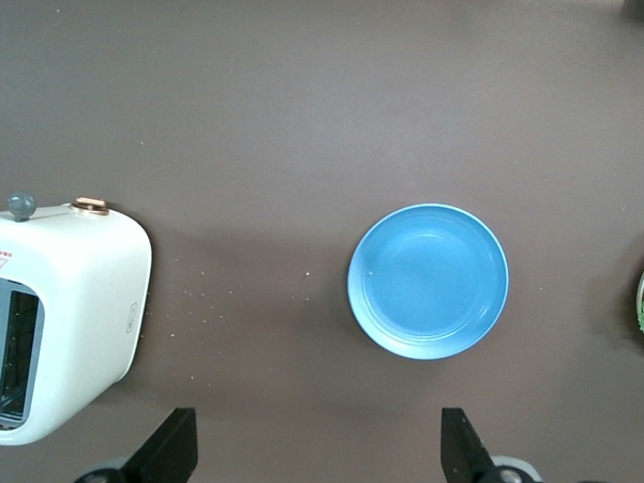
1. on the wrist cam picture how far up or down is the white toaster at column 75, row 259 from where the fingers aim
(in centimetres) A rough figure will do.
4 cm up.
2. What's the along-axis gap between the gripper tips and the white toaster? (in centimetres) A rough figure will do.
About 22 cm.
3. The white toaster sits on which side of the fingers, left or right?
Left.
